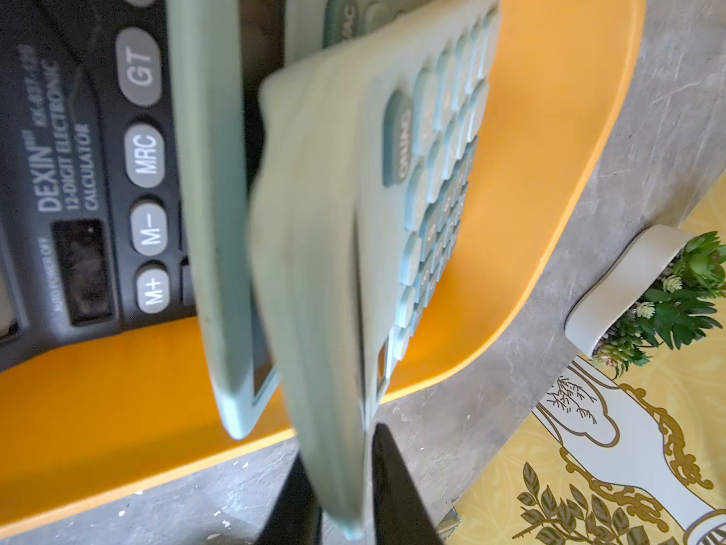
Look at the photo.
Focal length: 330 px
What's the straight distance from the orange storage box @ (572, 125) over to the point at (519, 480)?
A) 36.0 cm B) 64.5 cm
B

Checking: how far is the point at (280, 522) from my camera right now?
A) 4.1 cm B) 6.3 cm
B

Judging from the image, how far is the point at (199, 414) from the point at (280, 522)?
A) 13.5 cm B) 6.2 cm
B

